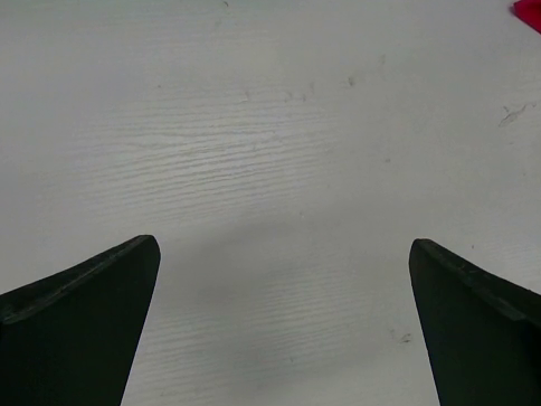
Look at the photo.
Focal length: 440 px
From the look of it, the spot at pixel 269,303 is 302 mm from the camera.
The range from the camera to the spot at pixel 171,149 is 296 mm.
The spot at pixel 312,317 has a depth from the camera of 306 mm.
The spot at pixel 356,225 sits 310 mm from the camera.
From where the picture was taken, the spot at pixel 226,361 is about 299 mm away.
The distance between the lens and the spot at pixel 295,321 is 304 mm.
From the look of it, the spot at pixel 310,276 is 306 mm from the camera.
